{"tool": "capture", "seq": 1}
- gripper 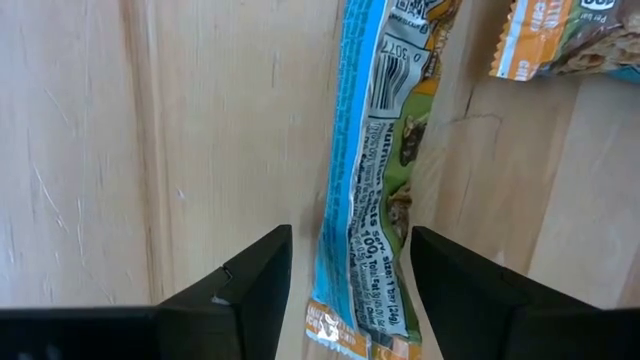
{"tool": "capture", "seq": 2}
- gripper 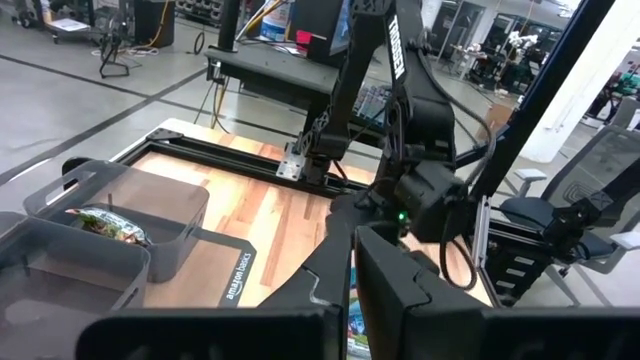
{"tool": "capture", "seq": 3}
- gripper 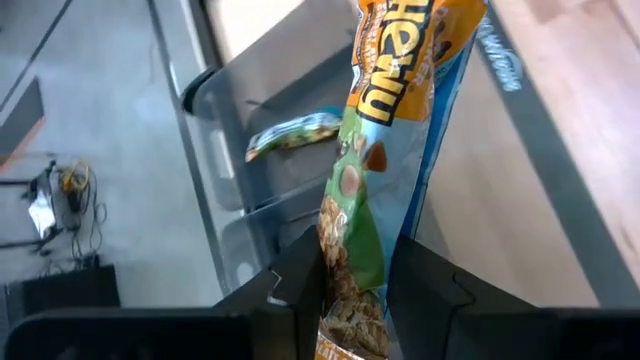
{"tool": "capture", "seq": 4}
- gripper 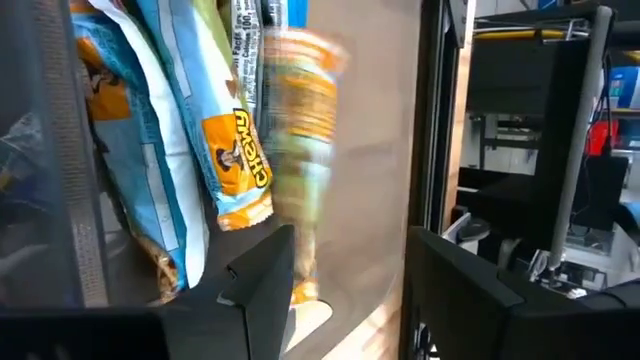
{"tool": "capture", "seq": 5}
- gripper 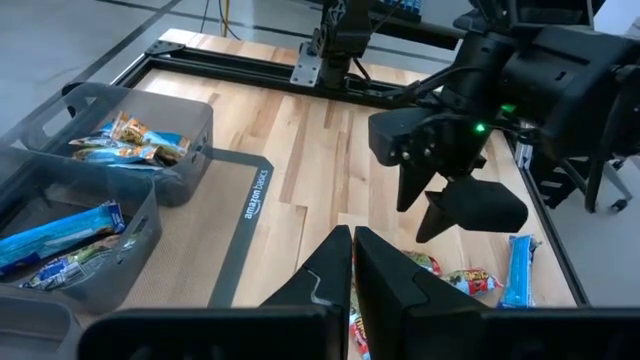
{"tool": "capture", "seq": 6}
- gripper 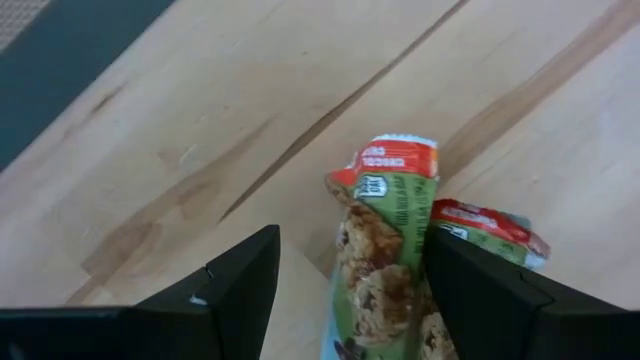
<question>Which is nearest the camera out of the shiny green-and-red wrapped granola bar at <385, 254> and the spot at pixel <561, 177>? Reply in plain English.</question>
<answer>The shiny green-and-red wrapped granola bar at <385, 254> is closer to the camera.</answer>
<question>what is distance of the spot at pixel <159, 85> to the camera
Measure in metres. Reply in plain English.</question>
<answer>Looks like 0.11 m.</answer>
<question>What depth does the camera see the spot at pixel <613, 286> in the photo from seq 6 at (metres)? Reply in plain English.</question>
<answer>It's about 0.13 m away.</answer>
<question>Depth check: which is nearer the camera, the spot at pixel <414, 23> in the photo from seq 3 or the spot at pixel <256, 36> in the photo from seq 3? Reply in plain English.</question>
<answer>The spot at pixel <414, 23> in the photo from seq 3 is closest.</answer>
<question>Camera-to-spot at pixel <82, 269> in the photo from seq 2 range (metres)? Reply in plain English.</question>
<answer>Estimated at 0.41 m.</answer>
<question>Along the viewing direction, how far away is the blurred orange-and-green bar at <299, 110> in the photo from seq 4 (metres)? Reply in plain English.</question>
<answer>It's about 0.15 m away.</answer>
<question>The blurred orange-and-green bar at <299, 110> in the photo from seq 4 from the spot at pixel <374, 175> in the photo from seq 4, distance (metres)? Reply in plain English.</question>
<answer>I get 0.17 m.</answer>
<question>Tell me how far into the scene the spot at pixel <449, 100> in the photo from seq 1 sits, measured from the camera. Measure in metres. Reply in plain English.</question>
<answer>The depth is 0.11 m.</answer>
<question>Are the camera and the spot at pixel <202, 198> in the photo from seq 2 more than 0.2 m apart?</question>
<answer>Yes.</answer>
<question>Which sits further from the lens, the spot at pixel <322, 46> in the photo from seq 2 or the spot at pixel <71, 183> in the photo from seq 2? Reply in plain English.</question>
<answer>the spot at pixel <322, 46> in the photo from seq 2</answer>
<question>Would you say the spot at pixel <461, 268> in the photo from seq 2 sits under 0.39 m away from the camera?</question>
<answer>No.</answer>
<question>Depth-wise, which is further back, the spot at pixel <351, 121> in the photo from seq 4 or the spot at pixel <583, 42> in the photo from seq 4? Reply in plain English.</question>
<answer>The spot at pixel <583, 42> in the photo from seq 4 lies farther out.</answer>
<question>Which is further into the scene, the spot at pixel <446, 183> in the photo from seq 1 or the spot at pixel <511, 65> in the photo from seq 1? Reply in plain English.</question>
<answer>Farther: the spot at pixel <446, 183> in the photo from seq 1</answer>
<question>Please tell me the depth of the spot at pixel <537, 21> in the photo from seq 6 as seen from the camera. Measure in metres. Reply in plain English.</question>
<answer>0.11 m from the camera.</answer>
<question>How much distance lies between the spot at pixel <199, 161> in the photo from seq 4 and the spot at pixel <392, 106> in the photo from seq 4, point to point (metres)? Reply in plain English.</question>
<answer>About 0.23 m, straight-line.</answer>
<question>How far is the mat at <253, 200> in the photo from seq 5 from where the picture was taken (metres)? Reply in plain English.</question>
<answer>0.46 m or so.</answer>
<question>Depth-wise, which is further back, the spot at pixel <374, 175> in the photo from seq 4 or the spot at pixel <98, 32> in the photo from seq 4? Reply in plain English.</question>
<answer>Looks like the spot at pixel <374, 175> in the photo from seq 4.</answer>
